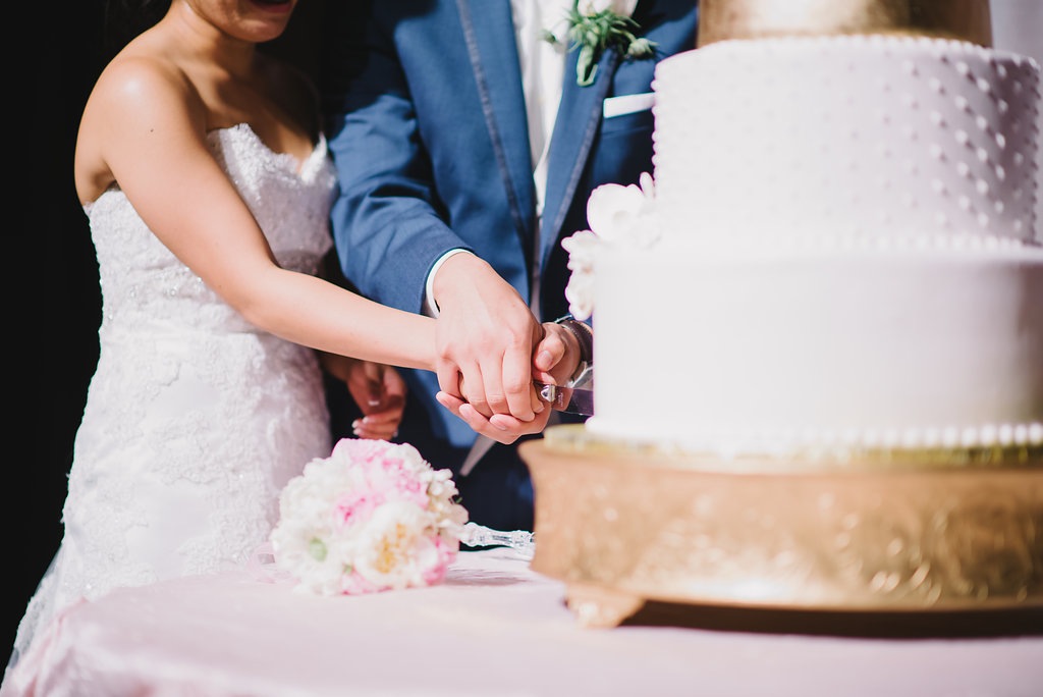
Question: How far back from the lens is the bridal bouquet?
Options: 0.86 meters | 1.43 meters
Answer: 1.43 meters

Question: How far is the white strapless wedding dress from me, looking through this camera?
Options: 0.97 meters | 1.88 meters
Answer: 1.88 meters

Question: What's the straight distance from the white strapless wedding dress at 188,395 over to the bridal bouquet at 368,522?
Options: 0.30 meters | 0.52 meters
Answer: 0.52 meters

Question: Find out if the surface at 937,10 is farther than 0.6 meters from the camera
Options: Yes | No
Answer: Yes

Question: Find the depth of the surface at 756,507.
Options: 1.90 meters | 1.22 meters | 4.57 meters | 2.95 meters
Answer: 1.22 meters

